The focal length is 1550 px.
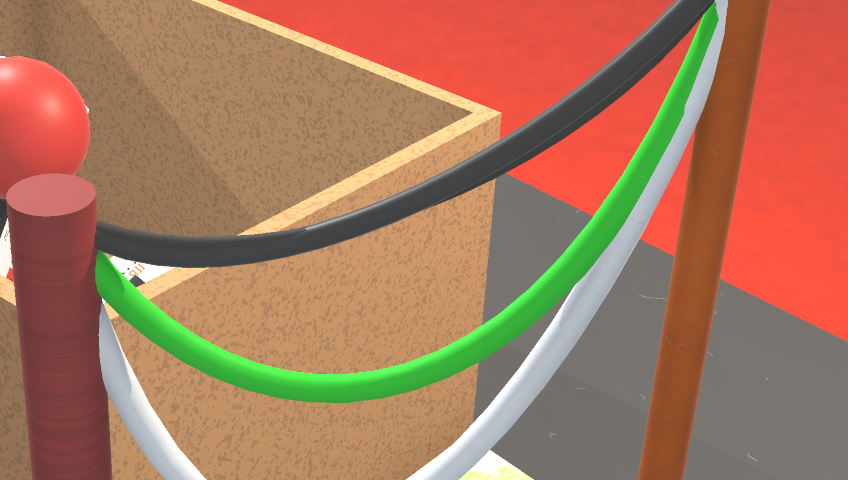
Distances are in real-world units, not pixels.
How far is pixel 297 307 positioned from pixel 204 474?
0.303ft

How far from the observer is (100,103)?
105.7 cm

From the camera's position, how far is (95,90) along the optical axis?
1055 mm

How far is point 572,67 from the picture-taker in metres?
3.386

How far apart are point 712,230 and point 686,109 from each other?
44mm

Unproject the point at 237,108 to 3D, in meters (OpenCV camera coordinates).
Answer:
(-0.117, -0.082, 0.968)

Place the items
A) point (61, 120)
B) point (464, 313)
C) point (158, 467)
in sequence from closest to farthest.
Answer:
point (158, 467) < point (61, 120) < point (464, 313)

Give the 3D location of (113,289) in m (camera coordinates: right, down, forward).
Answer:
(-0.100, 0.016, 0.500)

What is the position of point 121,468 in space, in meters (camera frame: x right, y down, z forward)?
(-0.136, 0.103, 0.697)

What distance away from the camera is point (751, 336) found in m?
1.069

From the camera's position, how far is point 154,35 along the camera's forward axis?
3.258 feet

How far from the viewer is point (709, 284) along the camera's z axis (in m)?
0.514

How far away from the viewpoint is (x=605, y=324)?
1.071 metres

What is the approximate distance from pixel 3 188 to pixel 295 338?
19.7 centimetres

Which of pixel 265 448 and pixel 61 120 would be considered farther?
pixel 61 120

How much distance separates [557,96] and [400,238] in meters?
2.479

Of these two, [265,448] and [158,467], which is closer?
[158,467]

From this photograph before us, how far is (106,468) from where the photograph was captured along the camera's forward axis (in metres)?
0.537

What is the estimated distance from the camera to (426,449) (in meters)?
0.920

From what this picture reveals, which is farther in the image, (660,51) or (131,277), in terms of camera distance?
(131,277)

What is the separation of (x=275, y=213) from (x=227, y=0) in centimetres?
269.4

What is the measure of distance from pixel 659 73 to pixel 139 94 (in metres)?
2.476

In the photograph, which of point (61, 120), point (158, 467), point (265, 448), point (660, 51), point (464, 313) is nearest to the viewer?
point (660, 51)
